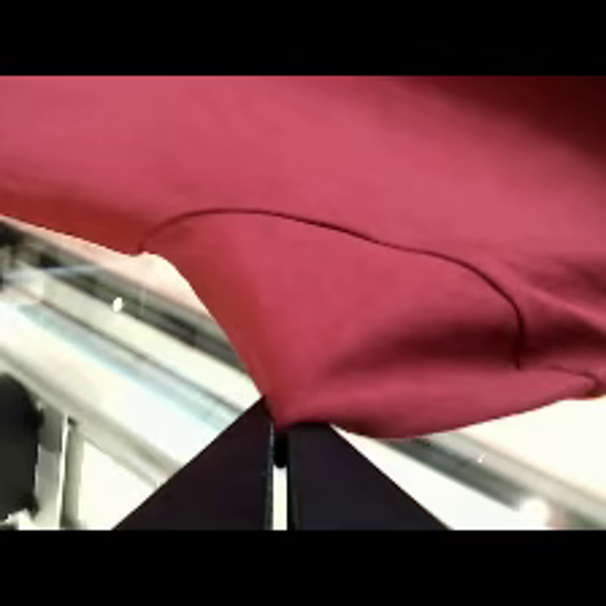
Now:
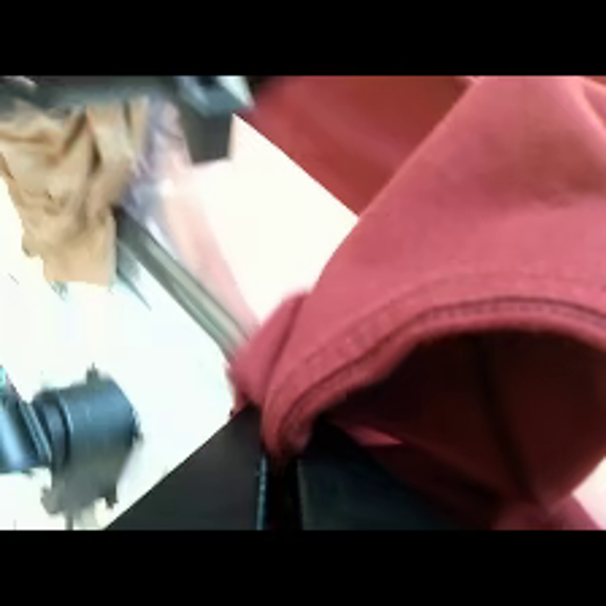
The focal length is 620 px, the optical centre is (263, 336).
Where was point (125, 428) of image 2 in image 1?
[26, 413]
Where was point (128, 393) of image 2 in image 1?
[23, 379]
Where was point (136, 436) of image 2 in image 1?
[40, 420]
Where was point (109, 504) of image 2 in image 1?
[33, 511]
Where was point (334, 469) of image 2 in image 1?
on the gripper
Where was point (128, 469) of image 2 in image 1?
[41, 460]
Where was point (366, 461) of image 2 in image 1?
on the gripper
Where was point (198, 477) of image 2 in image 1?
on the gripper
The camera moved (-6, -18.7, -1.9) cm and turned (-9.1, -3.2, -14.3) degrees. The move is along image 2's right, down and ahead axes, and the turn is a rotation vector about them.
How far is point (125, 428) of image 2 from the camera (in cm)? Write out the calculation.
Match in image 1: (26, 413)
Lens distortion: small
Corrected for the turn = (26, 413) rotated by (9.1, 3.2, 14.3) degrees = (65, 259)
Parallax in y = 259 - 428 = -169 px
Pixels from centre = 259 - 336 = -77 px
Depth = (focal length * move down - pixels from centre * move ahead) / parallax = (620 * (-18.7) - (-77) * (-1.9)) / (-169) = (-11594 - 146.3) / (-169) = -11740.3 / (-169) = 69.5 cm
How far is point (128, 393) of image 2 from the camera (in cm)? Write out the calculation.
Match in image 1: (23, 379)
Lens distortion: small
Corrected for the turn = (23, 379) rotated by (9.1, 3.2, 14.3) degrees = (69, 226)
Parallax in y = 226 - 393 = -167 px
Pixels from centre = 226 - 336 = -110 px
Depth = (focal length * move down - pixels from centre * move ahead) / parallax = (620 * (-18.7) - (-110) * (-1.9)) / (-167) = (-11594 - 209) / (-167) = -11803 / (-167) = 70.7 cm
